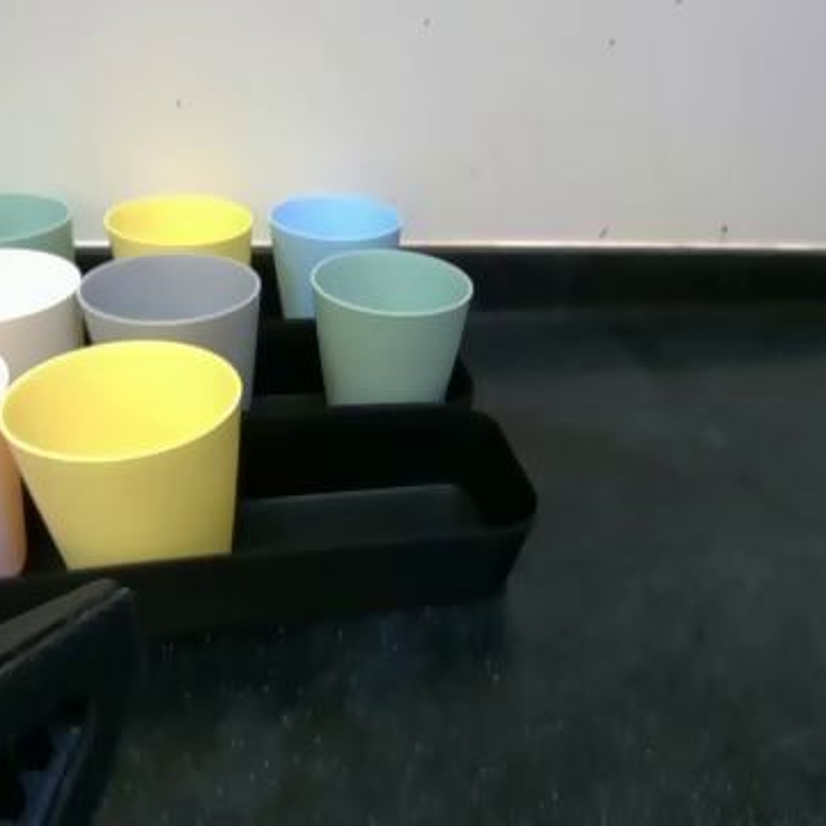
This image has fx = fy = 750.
Is the green cup @ <382, 375> more than 6 inches in width? Reply YES or NO. -> NO
The grey cup @ <177, 297> to the green cup @ <382, 375>, how far? -> 4.1 inches
Work out how far the grey cup @ <177, 297> is from the camera's viewpoint. -> 13.9 inches
